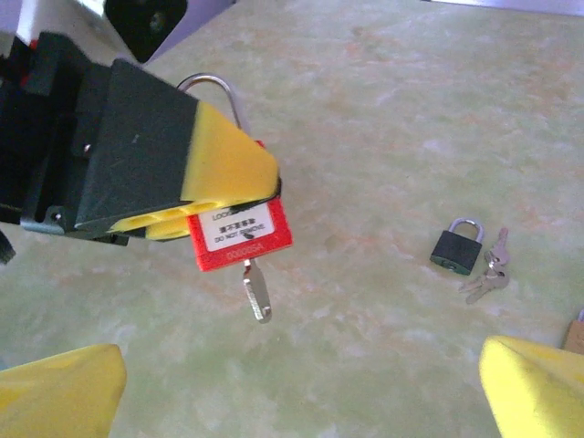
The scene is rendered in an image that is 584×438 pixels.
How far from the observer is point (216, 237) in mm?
140

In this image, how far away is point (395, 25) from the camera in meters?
0.530

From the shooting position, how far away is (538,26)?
46.6 cm

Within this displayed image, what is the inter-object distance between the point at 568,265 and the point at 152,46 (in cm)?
32.0

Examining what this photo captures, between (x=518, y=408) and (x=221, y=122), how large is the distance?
11.6cm

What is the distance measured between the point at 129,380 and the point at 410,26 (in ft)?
1.846

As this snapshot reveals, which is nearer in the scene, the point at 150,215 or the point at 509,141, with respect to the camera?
the point at 150,215

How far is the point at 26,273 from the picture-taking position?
357mm

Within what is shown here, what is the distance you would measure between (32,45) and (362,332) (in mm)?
250

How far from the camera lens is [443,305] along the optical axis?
0.269 metres

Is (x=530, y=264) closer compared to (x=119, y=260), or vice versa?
(x=530, y=264)

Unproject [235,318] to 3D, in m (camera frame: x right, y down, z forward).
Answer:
(-0.048, 0.081, 0.291)

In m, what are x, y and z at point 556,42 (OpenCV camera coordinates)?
(0.327, -0.222, 0.440)

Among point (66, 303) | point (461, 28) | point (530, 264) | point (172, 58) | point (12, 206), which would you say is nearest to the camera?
point (12, 206)

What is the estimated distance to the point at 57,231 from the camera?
125mm

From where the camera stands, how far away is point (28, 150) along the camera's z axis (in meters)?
0.119

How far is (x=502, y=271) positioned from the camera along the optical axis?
0.273 meters

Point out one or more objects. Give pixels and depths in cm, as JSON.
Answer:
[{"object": "tiny key", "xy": [257, 294], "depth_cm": 14.9}, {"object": "dark padlock", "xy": [456, 247], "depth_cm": 28.3}, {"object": "red padlock", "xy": [239, 233], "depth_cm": 14.1}]
